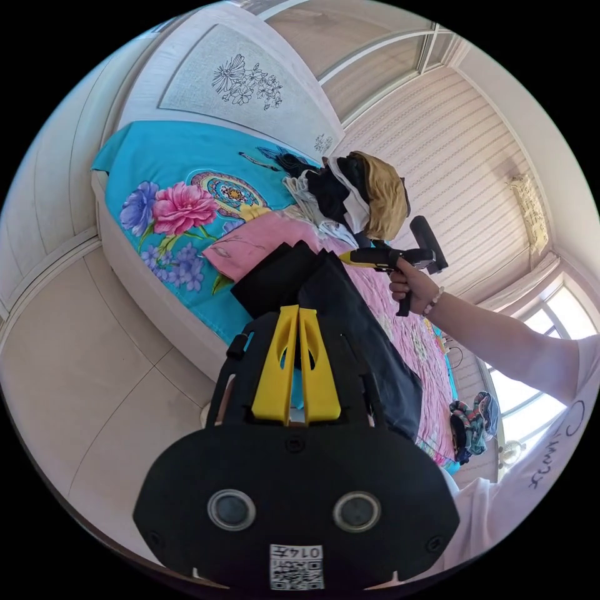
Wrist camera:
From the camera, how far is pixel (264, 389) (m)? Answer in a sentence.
In this image, the depth of pixel (264, 389) is roughly 0.07 m.
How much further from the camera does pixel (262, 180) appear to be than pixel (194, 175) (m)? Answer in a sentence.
Along the depth axis, pixel (262, 180) lies beyond pixel (194, 175) by 0.21 m.
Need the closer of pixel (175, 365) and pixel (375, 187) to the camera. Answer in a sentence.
Out of pixel (175, 365) and pixel (375, 187), closest to the camera is pixel (375, 187).
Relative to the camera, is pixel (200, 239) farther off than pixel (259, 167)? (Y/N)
N
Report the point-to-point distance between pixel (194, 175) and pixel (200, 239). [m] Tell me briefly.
The Euclidean distance from pixel (194, 175) to pixel (200, 239) measures 0.21 m.
